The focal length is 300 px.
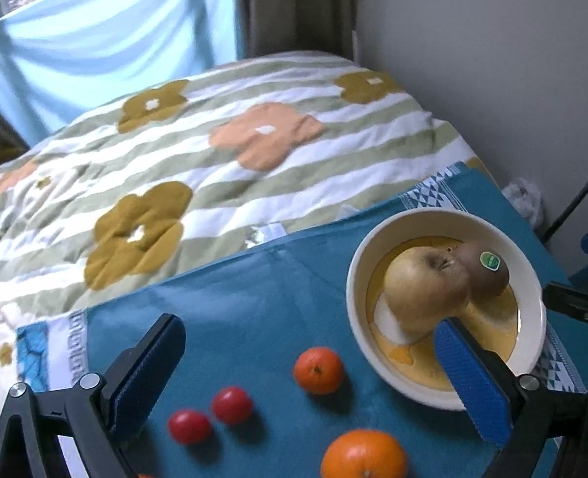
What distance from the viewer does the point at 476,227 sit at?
10.97 inches

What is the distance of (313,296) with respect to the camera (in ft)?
0.911

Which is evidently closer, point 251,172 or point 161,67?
point 251,172

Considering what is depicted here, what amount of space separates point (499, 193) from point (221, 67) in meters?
1.042

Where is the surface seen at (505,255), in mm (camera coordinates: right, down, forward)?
(219, 19, 261)

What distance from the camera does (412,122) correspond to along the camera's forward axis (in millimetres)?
708

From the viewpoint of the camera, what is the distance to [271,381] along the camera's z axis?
233 millimetres

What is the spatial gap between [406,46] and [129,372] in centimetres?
124.2

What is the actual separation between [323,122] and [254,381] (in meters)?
0.694

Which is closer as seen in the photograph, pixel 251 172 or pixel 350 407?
pixel 350 407

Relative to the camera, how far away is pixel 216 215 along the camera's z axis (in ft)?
1.948

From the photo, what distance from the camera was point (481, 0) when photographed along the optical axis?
0.541 metres

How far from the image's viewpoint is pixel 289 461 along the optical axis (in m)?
0.191

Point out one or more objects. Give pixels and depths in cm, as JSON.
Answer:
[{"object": "flowered quilt", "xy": [195, 187], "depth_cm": 64.1}, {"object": "blue cloth", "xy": [263, 295], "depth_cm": 28.2}, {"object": "apple", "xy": [420, 289], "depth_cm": 20.4}]

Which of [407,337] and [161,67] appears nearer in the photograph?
[407,337]

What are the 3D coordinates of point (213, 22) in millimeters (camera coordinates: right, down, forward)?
(-387, -985, 1100)

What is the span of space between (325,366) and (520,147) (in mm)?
864

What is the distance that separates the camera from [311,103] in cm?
82.5
